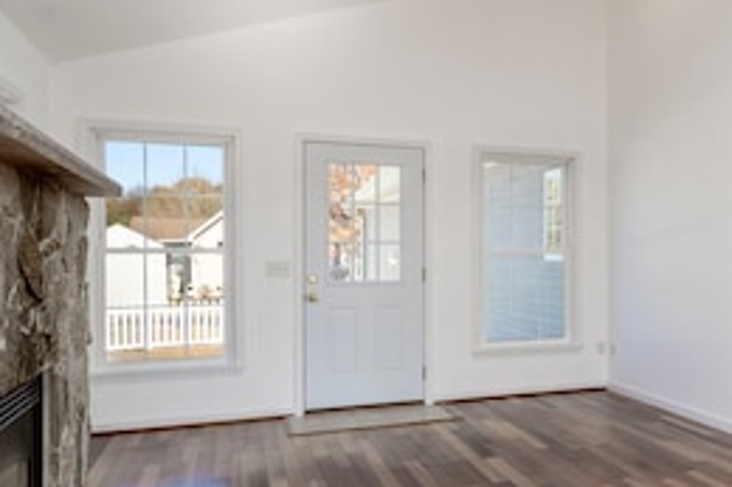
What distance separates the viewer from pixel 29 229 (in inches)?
97.1

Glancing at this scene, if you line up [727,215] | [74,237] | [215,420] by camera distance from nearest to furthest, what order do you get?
[74,237] < [727,215] < [215,420]

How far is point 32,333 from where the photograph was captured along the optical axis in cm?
252

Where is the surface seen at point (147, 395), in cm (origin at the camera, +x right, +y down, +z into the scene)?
(-137, 105, 543)

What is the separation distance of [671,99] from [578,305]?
6.39ft

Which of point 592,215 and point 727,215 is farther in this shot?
point 592,215

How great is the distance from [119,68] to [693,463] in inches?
179

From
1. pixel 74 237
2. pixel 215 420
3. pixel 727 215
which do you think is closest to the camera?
pixel 74 237

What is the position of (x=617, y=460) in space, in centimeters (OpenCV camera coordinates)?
(148, 127, 388)

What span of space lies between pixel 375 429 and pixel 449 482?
4.42 ft

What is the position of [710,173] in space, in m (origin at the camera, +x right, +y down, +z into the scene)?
(2.41, -0.50, 4.53)

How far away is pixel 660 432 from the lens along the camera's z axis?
441 cm

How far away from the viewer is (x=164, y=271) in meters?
5.55

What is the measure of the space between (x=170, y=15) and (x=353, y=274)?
6.97 feet

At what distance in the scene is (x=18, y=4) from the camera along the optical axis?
4270mm

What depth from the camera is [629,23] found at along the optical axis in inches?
223

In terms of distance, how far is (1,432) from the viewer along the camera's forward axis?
231 centimetres

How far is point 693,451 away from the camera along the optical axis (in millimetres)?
3917

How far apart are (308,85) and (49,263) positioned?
323 cm

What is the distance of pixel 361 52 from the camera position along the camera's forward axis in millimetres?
5667

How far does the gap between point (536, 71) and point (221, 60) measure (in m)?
2.45

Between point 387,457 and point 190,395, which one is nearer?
point 387,457

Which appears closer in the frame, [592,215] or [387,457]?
[387,457]
